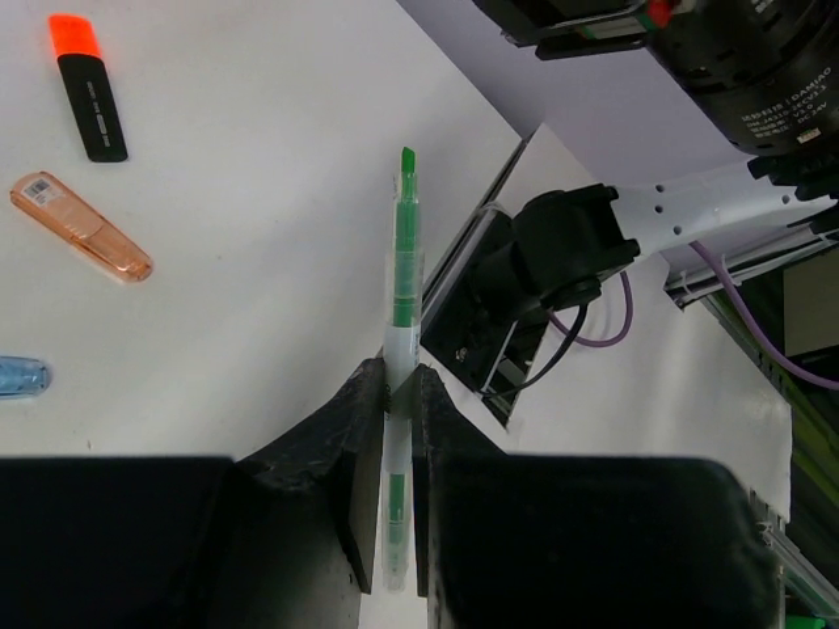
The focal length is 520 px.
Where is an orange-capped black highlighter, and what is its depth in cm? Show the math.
Location: (85, 84)
Edge pixels: (67, 94), (108, 81)
Apparent size = sqrt((108 - 67)^2 + (94 - 81)^2) = 43 px
Actual size ≈ 2.7 cm
Distance = focal length * actual size / apparent size = 520 * 2.7 / 43 = 32.7 cm
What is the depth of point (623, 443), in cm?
55.0
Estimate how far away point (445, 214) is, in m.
0.512
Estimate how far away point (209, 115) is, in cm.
39.8
